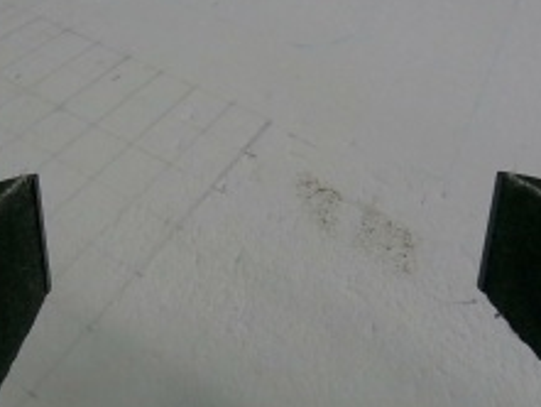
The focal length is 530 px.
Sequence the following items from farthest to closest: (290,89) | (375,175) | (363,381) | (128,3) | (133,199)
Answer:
(128,3) > (290,89) > (375,175) > (133,199) > (363,381)

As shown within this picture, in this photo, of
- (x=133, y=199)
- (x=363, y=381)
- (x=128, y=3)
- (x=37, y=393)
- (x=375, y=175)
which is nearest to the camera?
(x=37, y=393)

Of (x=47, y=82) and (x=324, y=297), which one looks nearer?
(x=324, y=297)

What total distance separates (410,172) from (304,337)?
0.300 feet

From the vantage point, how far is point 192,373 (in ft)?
0.499

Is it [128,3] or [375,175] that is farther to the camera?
[128,3]

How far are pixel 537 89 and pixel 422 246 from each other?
0.137 meters

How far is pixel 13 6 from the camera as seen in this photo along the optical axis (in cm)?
26.0

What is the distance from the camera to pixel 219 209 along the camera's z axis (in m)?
0.194

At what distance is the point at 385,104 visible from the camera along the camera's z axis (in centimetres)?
25.4

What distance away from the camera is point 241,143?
21.9 cm

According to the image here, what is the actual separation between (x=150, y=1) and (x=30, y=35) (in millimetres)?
70

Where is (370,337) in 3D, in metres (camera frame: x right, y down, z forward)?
(0.031, 0.041, 0.171)

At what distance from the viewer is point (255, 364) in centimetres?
15.8

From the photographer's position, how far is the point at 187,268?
0.575 feet

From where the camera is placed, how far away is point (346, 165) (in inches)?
8.72

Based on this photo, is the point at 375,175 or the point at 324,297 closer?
the point at 324,297

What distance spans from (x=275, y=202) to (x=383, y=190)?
0.045m

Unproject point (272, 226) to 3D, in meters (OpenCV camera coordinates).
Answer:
(0.000, 0.008, 0.193)

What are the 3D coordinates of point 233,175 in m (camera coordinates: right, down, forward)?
(-0.015, -0.011, 0.206)

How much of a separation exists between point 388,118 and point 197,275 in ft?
0.402

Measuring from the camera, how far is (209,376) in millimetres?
153

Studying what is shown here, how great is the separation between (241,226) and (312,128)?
2.56 inches
